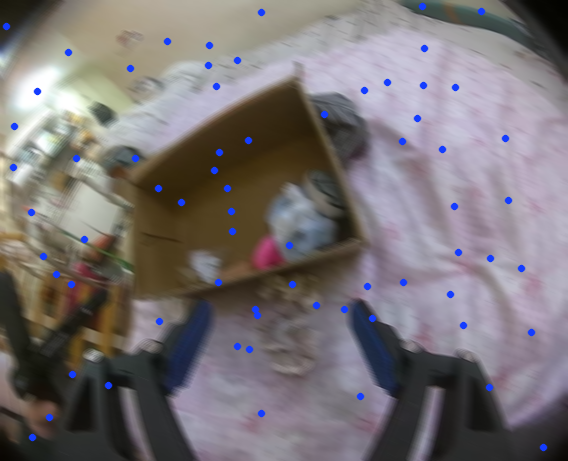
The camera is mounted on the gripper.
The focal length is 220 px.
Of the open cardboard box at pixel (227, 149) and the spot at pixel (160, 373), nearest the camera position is the spot at pixel (160, 373).
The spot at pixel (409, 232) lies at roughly 21.2 cm from the camera.
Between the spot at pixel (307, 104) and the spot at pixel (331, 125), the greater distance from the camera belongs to the spot at pixel (331, 125).
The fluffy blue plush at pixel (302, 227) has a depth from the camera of 21.4 cm.
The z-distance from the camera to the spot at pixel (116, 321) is 123.4 cm.
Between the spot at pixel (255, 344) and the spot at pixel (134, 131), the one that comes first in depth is the spot at pixel (255, 344).
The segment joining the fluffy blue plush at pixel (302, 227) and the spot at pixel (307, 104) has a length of 12.5 cm.
